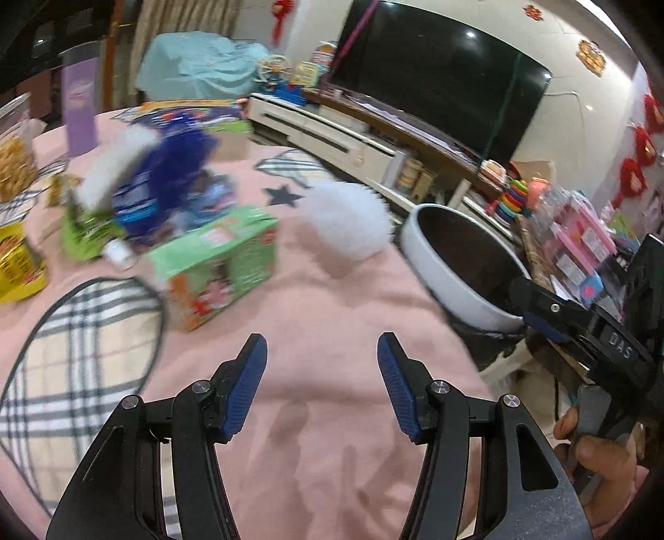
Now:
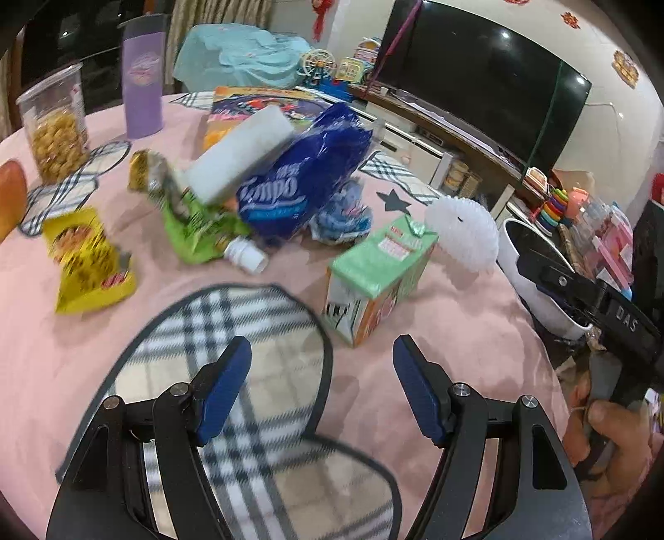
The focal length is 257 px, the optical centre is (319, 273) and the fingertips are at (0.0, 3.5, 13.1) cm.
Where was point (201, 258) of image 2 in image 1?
[86, 258]
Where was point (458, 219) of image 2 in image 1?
[337, 206]
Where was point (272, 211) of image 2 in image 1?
[133, 214]
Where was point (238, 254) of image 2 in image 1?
[108, 252]
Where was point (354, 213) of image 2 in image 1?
[217, 210]
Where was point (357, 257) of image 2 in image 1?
[170, 247]
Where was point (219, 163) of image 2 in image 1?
[98, 178]
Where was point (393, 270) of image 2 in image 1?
[199, 256]
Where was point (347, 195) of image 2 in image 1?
[210, 193]
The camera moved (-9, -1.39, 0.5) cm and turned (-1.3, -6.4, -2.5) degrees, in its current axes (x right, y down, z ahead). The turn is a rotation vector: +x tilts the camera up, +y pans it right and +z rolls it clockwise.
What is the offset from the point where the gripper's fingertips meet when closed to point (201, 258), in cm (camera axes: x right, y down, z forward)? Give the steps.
In image 1: (86, 258)
Lens distortion: too large to triangulate
Depth: about 15.4 cm
Right of the camera: about -7.7 cm
Down from the camera: about -1.0 cm
Offset = (right, down, depth) - fingertips = (-7.7, -1.0, 15.4) - (0.0, 3.5, 13.1) = (-7.7, -4.5, 2.3) cm
If I closed now, would that point be between the fingertips? no
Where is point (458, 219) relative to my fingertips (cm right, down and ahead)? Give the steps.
In image 1: (337, 206)
Lens distortion: too large to triangulate
Depth: about 20.6 cm
Right of the camera: about 12.7 cm
Down from the camera: about -4.9 cm
Offset = (right, down, depth) - fingertips = (12.7, -4.9, 20.6) - (0.0, 3.5, 13.1) = (12.7, -8.4, 7.5) cm
If I closed now, would that point be between the fingertips? no
